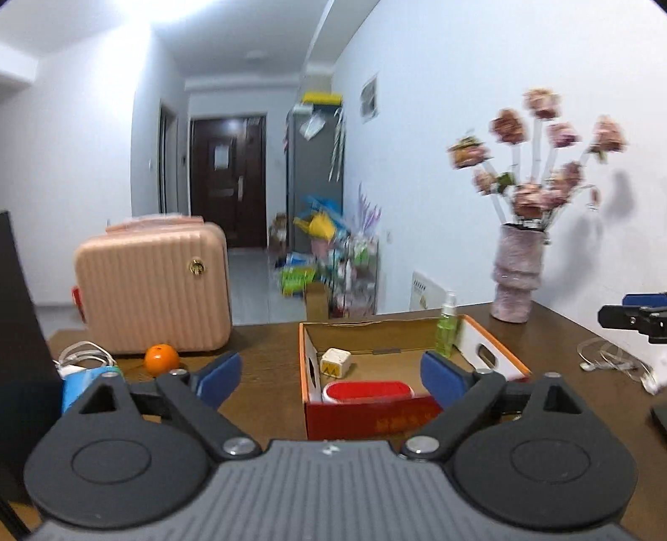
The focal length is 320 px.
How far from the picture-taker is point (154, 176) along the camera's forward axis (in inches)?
113.47

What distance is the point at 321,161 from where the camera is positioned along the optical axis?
3.04m

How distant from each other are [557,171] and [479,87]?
717 mm

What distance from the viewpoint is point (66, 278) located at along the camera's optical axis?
86.42 inches

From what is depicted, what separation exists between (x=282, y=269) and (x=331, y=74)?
2.45 meters

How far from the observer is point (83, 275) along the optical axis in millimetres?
443

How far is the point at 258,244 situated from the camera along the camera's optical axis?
15.816ft

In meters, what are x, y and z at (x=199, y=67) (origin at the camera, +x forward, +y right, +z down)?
(3.266, -1.779, -2.714)

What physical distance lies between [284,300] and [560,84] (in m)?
2.63

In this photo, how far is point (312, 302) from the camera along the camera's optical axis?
7.581 feet

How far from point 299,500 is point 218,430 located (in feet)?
0.09

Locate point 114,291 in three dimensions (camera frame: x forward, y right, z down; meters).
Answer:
(0.471, -0.399, 0.036)

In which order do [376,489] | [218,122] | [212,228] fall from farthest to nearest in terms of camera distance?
[218,122] > [212,228] > [376,489]

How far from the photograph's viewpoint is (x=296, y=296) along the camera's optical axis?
2.95m

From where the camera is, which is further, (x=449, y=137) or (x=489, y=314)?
(x=449, y=137)

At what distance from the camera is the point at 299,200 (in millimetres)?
3068

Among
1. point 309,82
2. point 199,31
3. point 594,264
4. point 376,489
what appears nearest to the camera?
point 376,489

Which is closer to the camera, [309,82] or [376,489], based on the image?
[376,489]

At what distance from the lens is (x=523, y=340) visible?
0.62 metres

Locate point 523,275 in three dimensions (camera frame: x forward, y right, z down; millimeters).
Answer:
(661, 458, 11)

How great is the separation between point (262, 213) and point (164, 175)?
5.527 feet

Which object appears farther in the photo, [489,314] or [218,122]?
[218,122]

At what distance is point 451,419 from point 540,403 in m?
0.03
